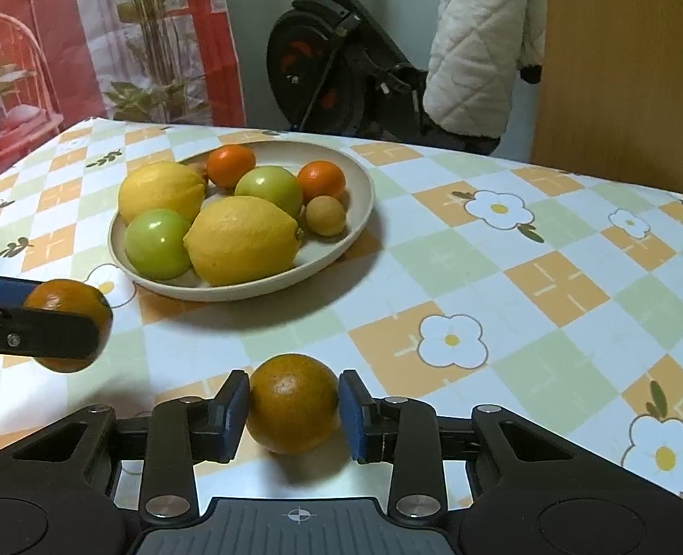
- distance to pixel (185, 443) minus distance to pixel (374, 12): -116.8 centimeters.
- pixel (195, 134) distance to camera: 47.1 centimeters.
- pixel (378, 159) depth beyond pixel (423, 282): 12.9 centimeters.
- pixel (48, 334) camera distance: 13.1 centimeters.
